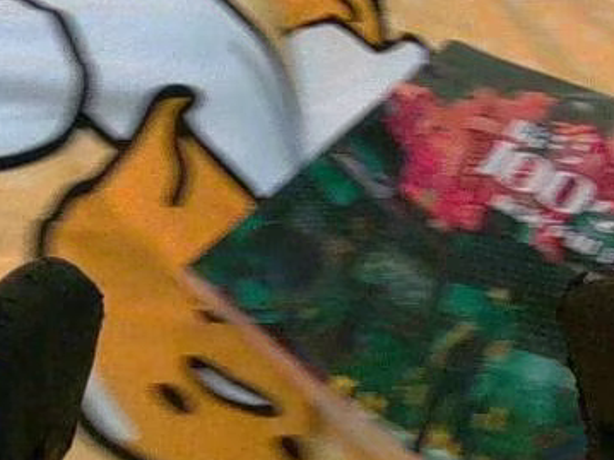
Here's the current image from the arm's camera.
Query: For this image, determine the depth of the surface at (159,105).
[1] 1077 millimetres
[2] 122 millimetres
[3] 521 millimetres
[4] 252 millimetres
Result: [4] 252 millimetres
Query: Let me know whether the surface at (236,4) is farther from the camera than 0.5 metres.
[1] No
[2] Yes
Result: [1] No
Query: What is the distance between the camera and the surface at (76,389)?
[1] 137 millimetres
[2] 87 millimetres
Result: [2] 87 millimetres
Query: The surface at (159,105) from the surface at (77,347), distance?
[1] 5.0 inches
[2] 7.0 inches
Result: [2] 7.0 inches
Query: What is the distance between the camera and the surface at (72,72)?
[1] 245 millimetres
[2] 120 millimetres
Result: [1] 245 millimetres
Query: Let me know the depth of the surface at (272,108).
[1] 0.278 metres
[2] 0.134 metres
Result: [1] 0.278 metres
